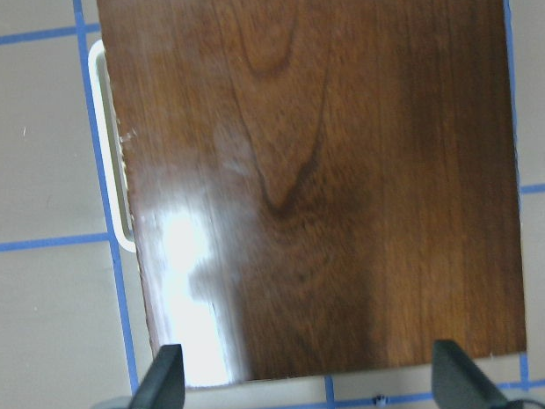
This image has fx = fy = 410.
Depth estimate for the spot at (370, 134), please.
0.251 metres

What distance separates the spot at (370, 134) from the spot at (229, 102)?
0.088 metres

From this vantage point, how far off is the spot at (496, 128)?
0.249 metres

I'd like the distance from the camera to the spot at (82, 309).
0.524 metres

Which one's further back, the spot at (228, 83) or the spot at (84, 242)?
the spot at (84, 242)

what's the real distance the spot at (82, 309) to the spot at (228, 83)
0.405 metres

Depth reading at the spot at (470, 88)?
0.247 metres

